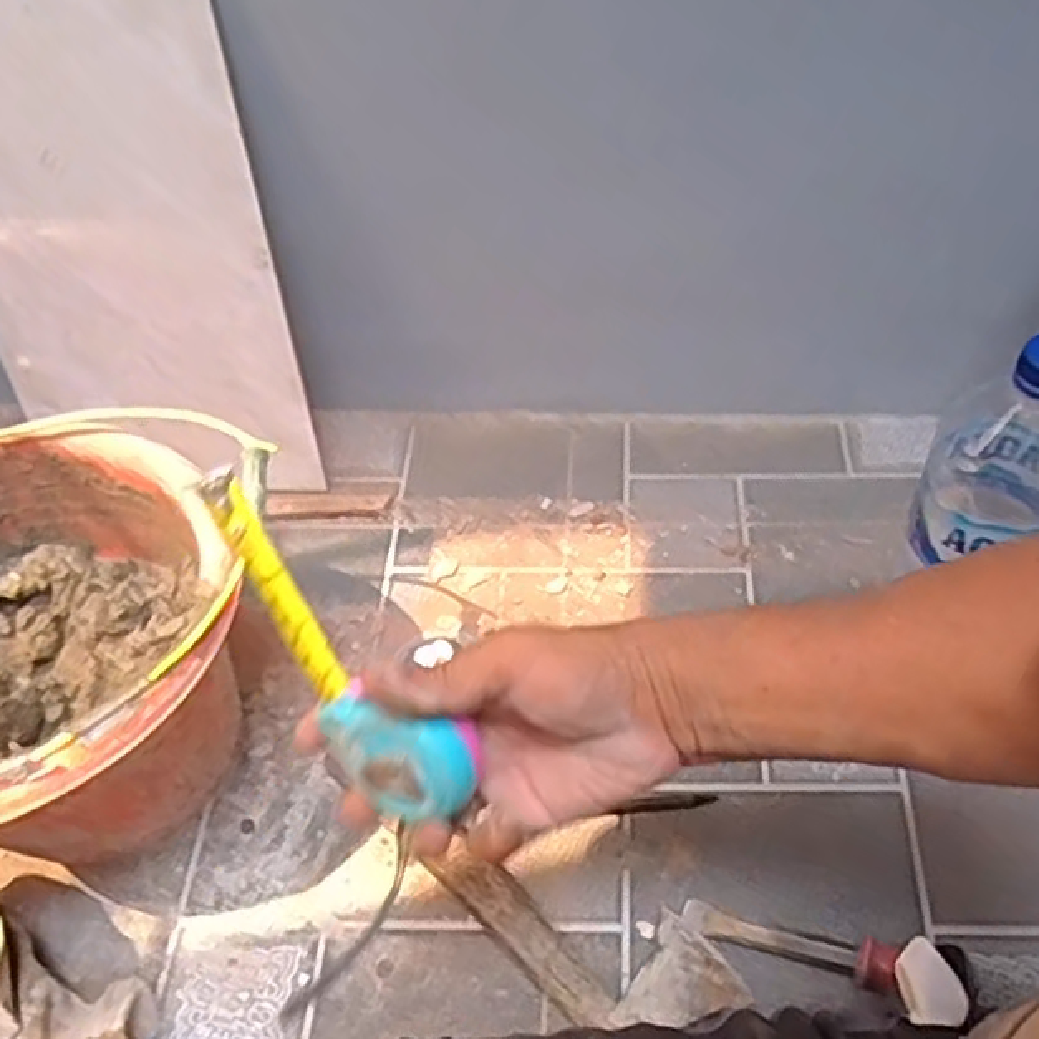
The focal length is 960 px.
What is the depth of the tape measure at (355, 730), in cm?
42.0
